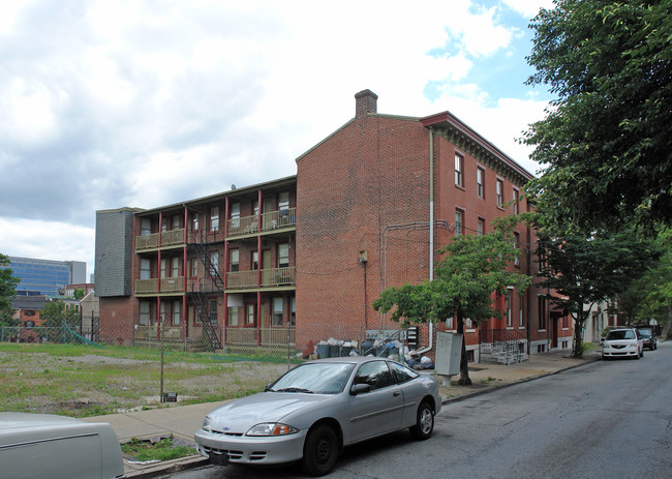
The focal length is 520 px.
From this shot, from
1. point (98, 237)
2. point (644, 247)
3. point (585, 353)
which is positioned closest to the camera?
point (644, 247)

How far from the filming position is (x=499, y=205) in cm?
2767

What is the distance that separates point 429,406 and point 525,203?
25.1 metres

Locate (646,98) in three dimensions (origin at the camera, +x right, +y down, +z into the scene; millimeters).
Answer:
(5257, -2379, 8719)

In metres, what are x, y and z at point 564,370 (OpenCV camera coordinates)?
(9.96, 5.71, 22.41)

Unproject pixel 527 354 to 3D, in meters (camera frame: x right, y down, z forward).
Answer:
(10.46, 6.26, 28.09)

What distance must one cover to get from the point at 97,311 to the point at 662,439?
46355mm

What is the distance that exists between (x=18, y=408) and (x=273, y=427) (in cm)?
681

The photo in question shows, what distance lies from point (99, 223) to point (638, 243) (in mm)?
35646

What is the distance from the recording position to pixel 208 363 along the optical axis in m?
20.8

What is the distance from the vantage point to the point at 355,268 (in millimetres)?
24172

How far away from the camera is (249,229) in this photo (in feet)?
99.3

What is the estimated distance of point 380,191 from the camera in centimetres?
2353

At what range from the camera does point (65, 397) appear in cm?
1155

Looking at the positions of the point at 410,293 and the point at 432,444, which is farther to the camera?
the point at 410,293

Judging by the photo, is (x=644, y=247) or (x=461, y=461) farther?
(x=644, y=247)

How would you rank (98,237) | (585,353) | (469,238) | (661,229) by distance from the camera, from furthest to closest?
1. (98,237)
2. (585,353)
3. (469,238)
4. (661,229)

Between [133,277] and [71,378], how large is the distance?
23.1 m

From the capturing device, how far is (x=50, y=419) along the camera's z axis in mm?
4160

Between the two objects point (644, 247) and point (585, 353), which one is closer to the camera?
point (644, 247)

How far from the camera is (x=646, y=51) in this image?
8422mm

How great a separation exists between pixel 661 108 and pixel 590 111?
4.42 feet

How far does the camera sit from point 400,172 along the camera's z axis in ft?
75.3
